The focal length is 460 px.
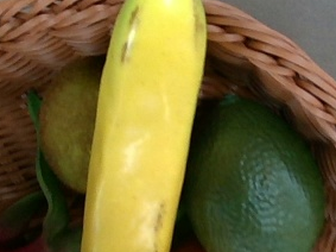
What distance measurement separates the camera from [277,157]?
19.1 centimetres

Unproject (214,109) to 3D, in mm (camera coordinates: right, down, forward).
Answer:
(22, -7, 212)

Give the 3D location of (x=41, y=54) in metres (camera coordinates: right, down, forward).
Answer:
(-0.059, -0.033, 0.219)

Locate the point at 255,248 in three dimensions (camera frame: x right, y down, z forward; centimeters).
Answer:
(3.8, 5.2, 19.3)

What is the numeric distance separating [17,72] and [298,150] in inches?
5.63

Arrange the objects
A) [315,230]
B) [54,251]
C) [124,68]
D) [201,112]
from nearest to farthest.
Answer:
1. [124,68]
2. [315,230]
3. [201,112]
4. [54,251]

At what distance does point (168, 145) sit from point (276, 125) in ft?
0.18

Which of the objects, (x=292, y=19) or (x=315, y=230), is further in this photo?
(x=292, y=19)

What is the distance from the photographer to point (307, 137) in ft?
0.69

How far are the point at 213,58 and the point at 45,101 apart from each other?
0.08m

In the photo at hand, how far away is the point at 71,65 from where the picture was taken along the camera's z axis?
0.22 meters

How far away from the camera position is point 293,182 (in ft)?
0.62

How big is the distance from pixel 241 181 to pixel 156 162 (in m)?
0.04

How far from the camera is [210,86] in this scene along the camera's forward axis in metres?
0.23

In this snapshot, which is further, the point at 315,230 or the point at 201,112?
the point at 201,112

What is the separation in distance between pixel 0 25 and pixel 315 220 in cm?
15.8

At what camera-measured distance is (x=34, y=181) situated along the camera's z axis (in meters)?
0.28

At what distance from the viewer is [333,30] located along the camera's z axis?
23.2 centimetres

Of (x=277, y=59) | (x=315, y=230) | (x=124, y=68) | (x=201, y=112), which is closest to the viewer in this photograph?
(x=124, y=68)

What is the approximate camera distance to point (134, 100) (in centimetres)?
16.0

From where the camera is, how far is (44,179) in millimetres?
233

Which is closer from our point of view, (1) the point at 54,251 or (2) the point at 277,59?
(2) the point at 277,59

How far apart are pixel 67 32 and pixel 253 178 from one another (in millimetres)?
101
